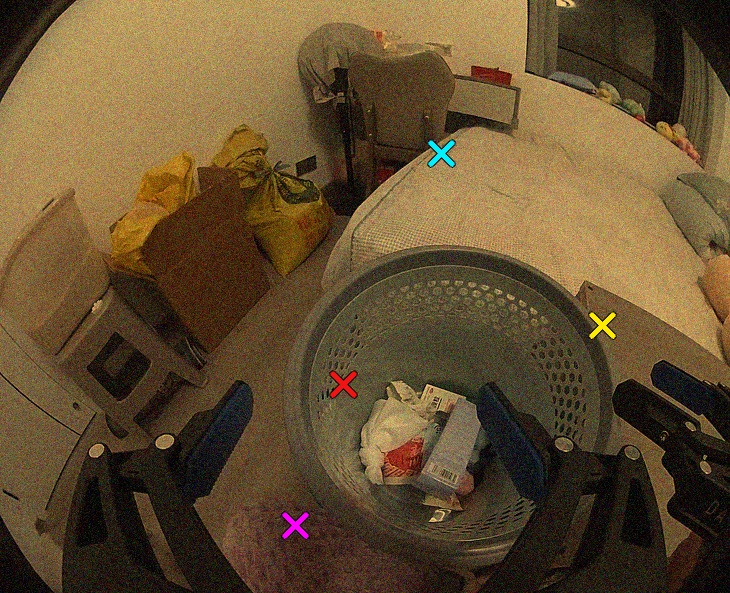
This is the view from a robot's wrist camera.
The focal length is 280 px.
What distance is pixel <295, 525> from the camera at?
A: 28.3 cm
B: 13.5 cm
A

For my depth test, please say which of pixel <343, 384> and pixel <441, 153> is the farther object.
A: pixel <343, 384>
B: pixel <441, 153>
B

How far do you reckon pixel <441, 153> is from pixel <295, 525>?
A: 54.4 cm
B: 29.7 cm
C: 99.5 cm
C

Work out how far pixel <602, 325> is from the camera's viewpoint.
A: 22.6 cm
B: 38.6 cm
A

